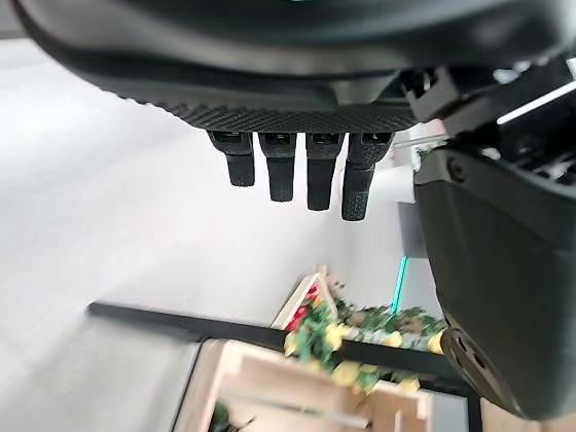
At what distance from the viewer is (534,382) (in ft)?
0.224

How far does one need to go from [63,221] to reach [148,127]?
0.974 feet

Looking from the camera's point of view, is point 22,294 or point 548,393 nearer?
point 548,393

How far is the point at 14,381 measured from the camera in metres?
0.518

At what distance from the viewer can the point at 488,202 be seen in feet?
0.198

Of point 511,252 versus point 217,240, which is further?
point 217,240

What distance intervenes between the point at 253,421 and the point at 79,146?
59.8 cm

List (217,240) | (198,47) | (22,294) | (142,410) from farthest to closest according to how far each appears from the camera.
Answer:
(217,240) → (142,410) → (22,294) → (198,47)

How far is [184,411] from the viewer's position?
15.81 inches

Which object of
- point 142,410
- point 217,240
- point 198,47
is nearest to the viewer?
point 198,47

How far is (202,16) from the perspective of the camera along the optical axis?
0.047 metres

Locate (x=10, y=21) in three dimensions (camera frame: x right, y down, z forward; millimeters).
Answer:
(-384, -270, 442)

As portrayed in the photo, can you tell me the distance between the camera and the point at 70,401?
1.916 feet

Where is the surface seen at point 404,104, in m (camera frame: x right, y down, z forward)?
(0.025, -0.024, 0.067)

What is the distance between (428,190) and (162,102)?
0.207ft

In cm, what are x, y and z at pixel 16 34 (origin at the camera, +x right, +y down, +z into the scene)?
(-43.0, -28.8, 50.9)

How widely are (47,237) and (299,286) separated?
0.971 metres

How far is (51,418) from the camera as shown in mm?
556

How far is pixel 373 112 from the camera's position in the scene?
2.89 inches

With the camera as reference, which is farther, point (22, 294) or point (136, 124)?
point (136, 124)

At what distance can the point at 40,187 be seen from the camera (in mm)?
574

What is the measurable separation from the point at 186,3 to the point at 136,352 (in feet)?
2.637

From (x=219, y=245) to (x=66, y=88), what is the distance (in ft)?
1.708
